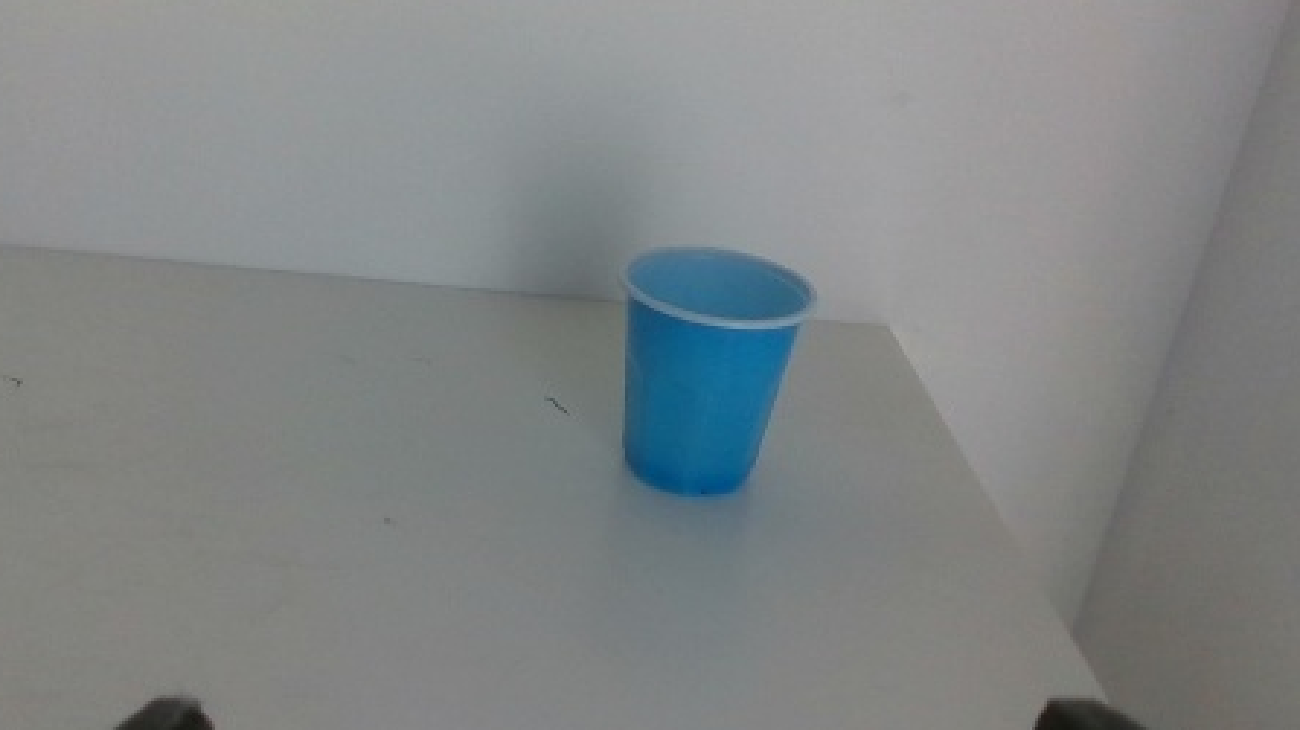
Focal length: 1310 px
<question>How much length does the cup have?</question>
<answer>approximately 94mm</answer>
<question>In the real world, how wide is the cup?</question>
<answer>approximately 55mm</answer>
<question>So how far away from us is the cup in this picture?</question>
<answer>approximately 467mm</answer>
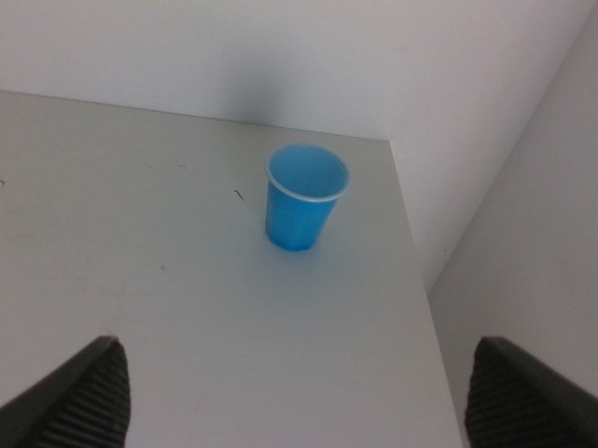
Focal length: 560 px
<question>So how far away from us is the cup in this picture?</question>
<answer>approximately 499mm</answer>
